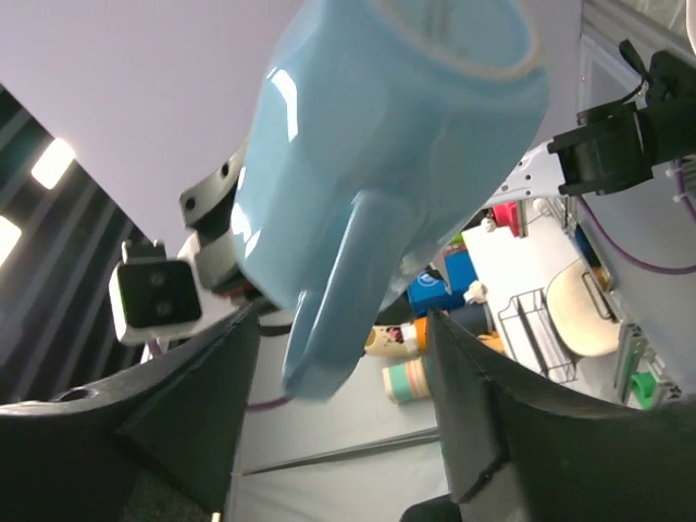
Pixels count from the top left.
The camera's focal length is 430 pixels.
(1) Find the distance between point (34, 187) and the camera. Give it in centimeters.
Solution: 204.8
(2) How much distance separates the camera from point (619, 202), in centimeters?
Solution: 71.1
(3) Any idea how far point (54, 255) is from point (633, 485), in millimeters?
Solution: 2518
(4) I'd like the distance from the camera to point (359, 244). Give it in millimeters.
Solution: 107
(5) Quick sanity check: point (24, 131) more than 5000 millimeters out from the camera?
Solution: nope
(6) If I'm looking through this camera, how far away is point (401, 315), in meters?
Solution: 2.900
